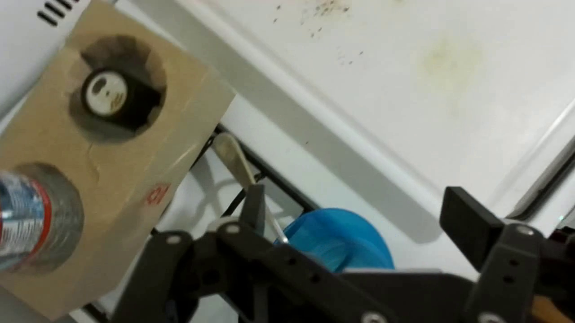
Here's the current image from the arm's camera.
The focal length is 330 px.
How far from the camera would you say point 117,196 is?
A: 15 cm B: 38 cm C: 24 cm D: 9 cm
C

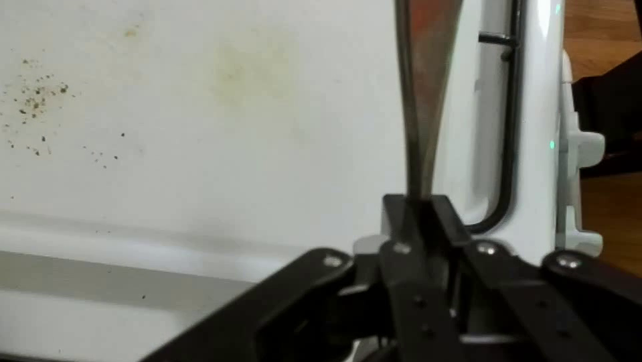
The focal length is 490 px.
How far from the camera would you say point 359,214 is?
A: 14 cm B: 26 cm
B

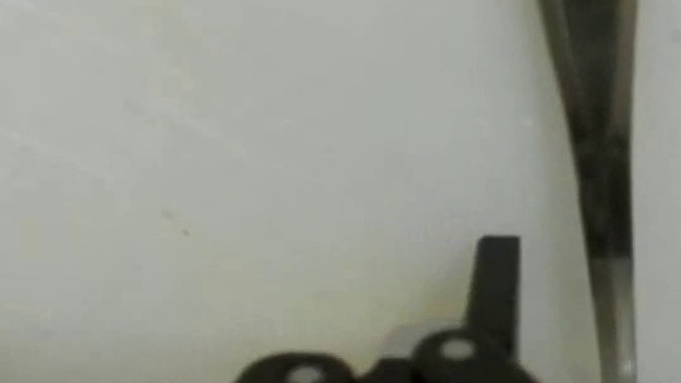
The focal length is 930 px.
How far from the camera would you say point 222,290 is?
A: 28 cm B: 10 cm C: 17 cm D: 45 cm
C

